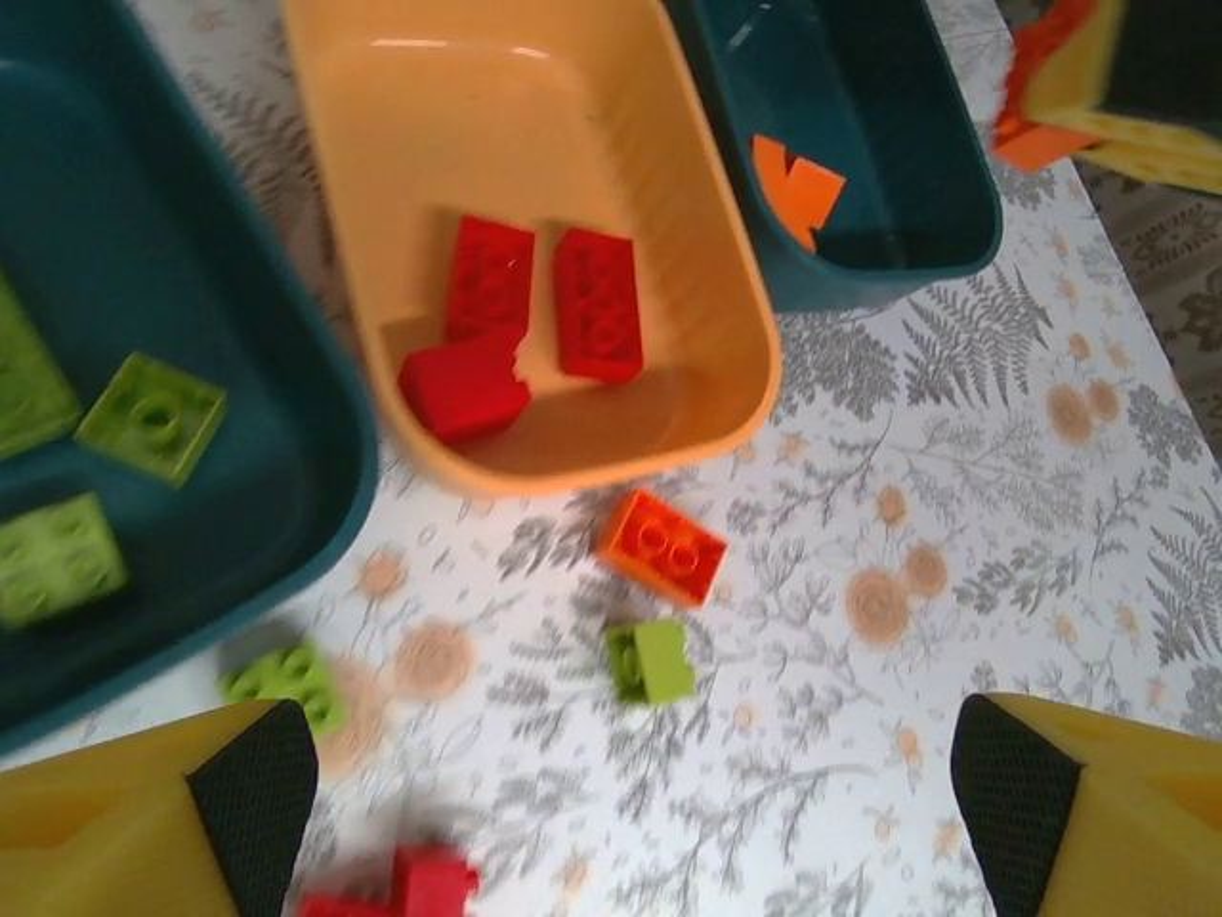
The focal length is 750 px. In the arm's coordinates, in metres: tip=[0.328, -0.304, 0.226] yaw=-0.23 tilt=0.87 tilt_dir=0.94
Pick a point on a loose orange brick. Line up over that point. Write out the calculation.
Loose orange brick: at (661, 545)
Going straight down, the gripper lands at: (395, 722)
Error right in the picture ≈ 0.099 m
Error up in the picture ≈ 0.069 m
Picture right, in the arm's axes = (cos(yaw), sin(yaw)) = (cos(-0.23), sin(-0.23)) = (0.974, -0.228)
Picture up, in the arm's axes = (-sin(yaw), cos(yaw)) = (0.228, 0.974)
Move = error right × picture right + error up × picture up = 0.099 × (0.974, -0.228) + 0.069 × (0.228, 0.974) = (0.112, 0.045) m
Goal = tip + move = (0.328, -0.304) + (0.112, 0.045) = (0.440, -0.259) m
Distance to move = √(0.112² + 0.045²) = 0.121 m
Already lined up (within 0.02 m)? 0.121 ≥ 0.02, so no
